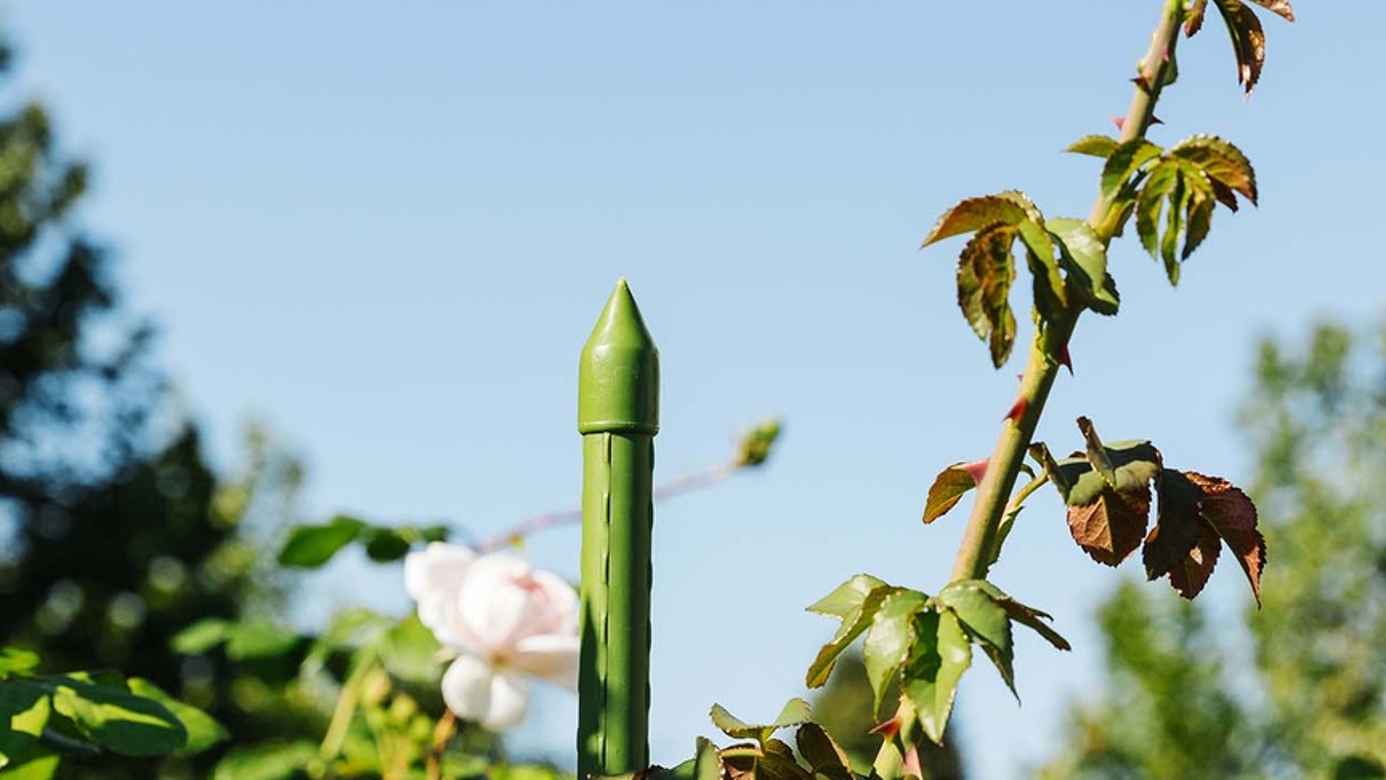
farther from camera: the spot at pixel (1171, 190) than the blurred pink blossom at (493, 628)? Yes or no? no
I want to know how far the green stem at (979, 525) is from the camera. Give it in inches. Reply in plain English. The green stem at (979, 525) is at a depth of 22.1 inches.
What is the true 3D distance from the ribbed plastic stake shaft at (616, 710) to the blurred pink blossom at (493, 628), in inches? Reply in plain English. The vector from the ribbed plastic stake shaft at (616, 710) to the blurred pink blossom at (493, 628) has a length of 7.6 inches.
